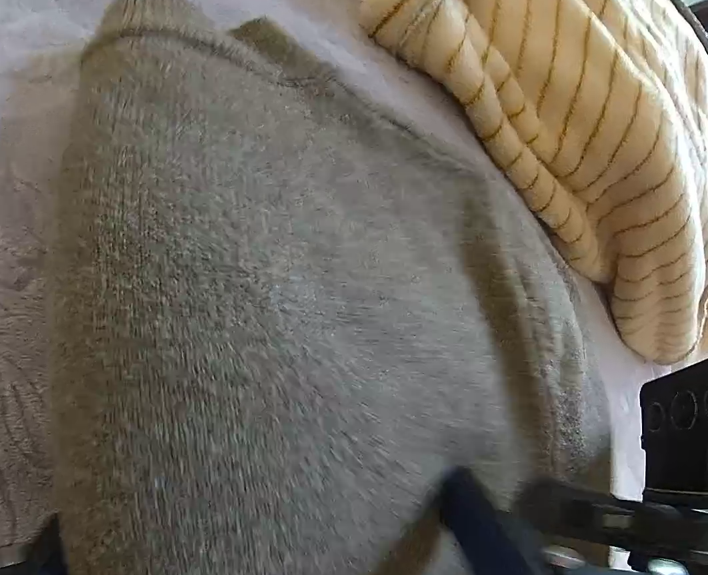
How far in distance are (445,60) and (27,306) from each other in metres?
0.203

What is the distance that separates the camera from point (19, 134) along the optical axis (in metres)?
0.088

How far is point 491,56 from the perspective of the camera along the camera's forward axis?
0.590 ft

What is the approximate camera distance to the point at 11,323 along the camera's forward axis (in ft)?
0.257

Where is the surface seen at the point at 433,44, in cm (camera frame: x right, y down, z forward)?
(4.3, -12.1, 17.5)

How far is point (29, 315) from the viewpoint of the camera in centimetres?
8.2

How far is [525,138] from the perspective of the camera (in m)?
0.198

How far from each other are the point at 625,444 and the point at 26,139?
39.8cm

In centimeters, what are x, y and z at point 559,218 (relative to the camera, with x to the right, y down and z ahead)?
(12.2, -4.4, 21.9)

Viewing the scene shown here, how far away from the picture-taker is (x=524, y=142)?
0.651 ft

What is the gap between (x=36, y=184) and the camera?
0.089m

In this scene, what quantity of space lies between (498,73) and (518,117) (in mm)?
26

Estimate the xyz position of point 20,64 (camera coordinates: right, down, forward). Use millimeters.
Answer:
(-106, -84, 89)

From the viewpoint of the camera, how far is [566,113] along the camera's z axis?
0.623 feet

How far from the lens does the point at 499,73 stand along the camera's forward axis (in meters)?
0.184
